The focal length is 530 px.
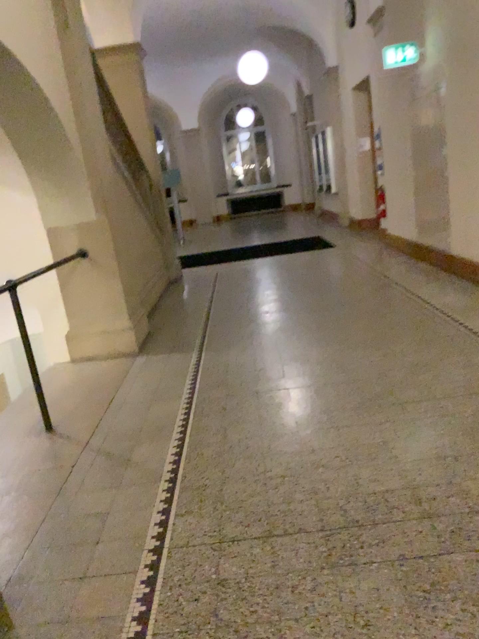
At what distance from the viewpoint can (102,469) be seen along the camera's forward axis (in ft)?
8.84

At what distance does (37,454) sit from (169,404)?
836 mm

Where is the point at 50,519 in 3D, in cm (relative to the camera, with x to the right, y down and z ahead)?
(-83, 91, 233)

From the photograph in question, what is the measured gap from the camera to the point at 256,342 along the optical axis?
14.3 feet

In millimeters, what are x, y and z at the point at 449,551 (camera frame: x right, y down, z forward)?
(723, 820, 1817)

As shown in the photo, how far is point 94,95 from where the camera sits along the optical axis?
448 centimetres

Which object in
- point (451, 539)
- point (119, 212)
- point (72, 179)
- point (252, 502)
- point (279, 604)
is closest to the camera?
point (279, 604)

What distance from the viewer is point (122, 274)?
454 centimetres

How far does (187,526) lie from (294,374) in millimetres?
1611

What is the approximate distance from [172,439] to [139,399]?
2.29 ft

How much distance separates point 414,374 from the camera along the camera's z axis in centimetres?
331

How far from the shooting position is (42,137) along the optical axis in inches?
156

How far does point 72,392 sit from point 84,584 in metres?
2.09

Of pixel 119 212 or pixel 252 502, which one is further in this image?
pixel 119 212

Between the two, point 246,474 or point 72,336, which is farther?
point 72,336

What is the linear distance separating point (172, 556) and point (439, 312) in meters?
3.27

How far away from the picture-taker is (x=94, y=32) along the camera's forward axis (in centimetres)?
494

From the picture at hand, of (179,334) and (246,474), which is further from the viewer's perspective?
(179,334)

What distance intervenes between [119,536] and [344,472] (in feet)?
3.29

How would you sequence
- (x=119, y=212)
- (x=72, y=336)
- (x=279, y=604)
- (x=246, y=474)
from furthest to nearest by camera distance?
(x=119, y=212)
(x=72, y=336)
(x=246, y=474)
(x=279, y=604)

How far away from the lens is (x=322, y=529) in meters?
2.02

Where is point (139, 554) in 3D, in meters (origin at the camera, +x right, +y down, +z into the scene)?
(-0.38, 0.93, 2.03)

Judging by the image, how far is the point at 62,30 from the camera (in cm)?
396
